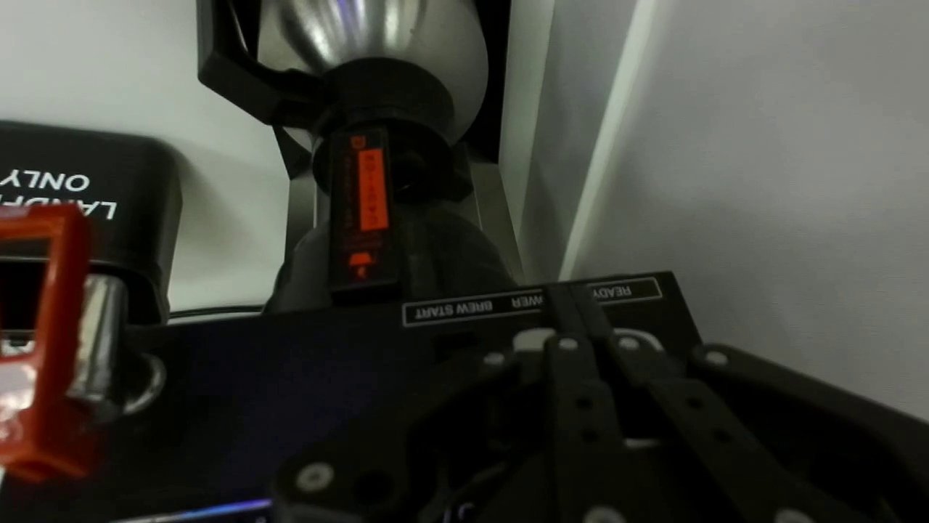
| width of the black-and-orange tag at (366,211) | 0.022 m |
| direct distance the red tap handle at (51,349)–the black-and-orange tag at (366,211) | 0.106 m |
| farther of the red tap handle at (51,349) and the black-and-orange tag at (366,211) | the black-and-orange tag |
